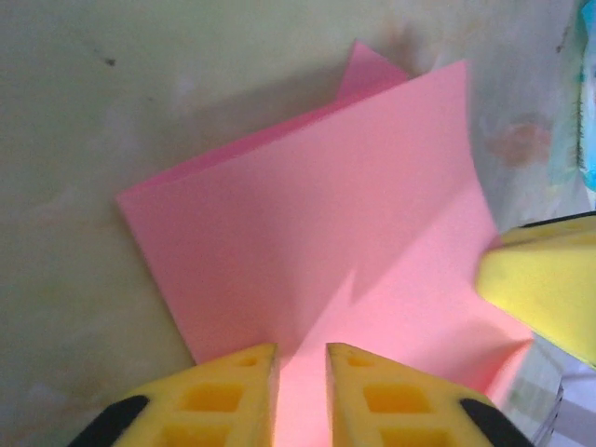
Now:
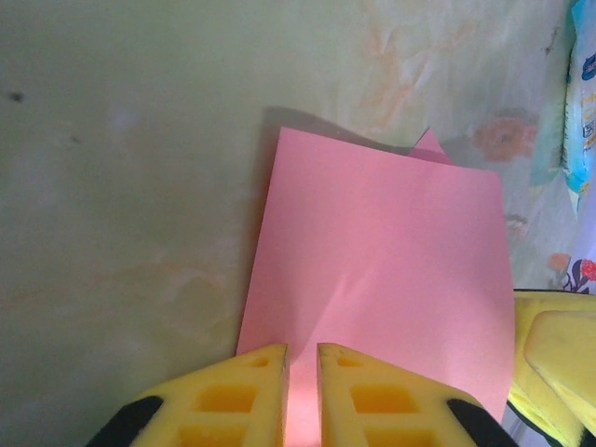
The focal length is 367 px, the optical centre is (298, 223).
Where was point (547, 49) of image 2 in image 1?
[558, 48]
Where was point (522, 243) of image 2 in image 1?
hidden
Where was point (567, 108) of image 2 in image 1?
[582, 107]
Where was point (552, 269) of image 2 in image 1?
hidden
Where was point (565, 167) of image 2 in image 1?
[582, 166]
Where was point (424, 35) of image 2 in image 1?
[435, 32]
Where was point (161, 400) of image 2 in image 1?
on the gripper
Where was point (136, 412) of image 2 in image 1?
on the gripper
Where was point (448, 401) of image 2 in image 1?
on the gripper
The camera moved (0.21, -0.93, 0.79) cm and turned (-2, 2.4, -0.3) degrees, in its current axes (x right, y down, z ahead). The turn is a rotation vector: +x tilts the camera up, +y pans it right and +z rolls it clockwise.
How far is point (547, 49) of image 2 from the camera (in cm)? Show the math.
Match in image 1: (558, 48)
Lens distortion: small
Corrected for the turn = (558, 48) rotated by (2, -2.4, 0.3) degrees = (541, 39)
Disparity in y = 39 − 49 = -10 px
Pixels from centre = 39 − 223 = -184 px
Depth = (focal length × move down − pixels from centre × move ahead) ÷ disparity = (367 × (-0.93) − (-184) × 0.79) ÷ (-10) = (-341.31 − (-145.36)) ÷ (-10) = -195.95 ÷ (-10) = 19.6 cm
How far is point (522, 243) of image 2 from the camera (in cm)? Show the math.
Match in image 1: hidden, so can't triangulate
Depth by eye ≈ 26.8 cm
